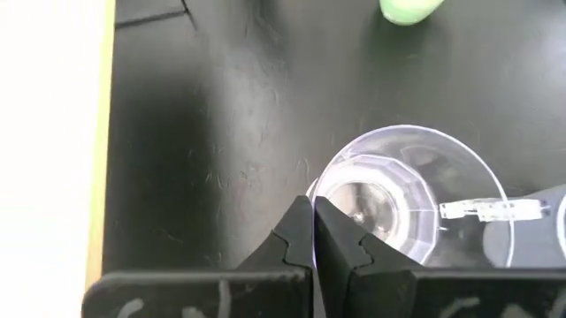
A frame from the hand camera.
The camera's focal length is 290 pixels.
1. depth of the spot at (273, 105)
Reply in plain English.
In camera coordinates, the spot at (273, 105) has a depth of 0.313 m.
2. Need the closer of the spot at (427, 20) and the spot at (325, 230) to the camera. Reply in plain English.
Comparing how far the spot at (427, 20) and the spot at (325, 230) are from the camera, the nearer is the spot at (325, 230).
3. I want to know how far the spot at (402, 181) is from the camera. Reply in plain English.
Seen from the camera, the spot at (402, 181) lies at a depth of 0.166 m.
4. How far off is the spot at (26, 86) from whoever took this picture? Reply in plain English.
The range from the camera to the spot at (26, 86) is 0.170 m.
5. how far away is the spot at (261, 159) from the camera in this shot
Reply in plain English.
The distance from the camera to the spot at (261, 159) is 0.295 m.
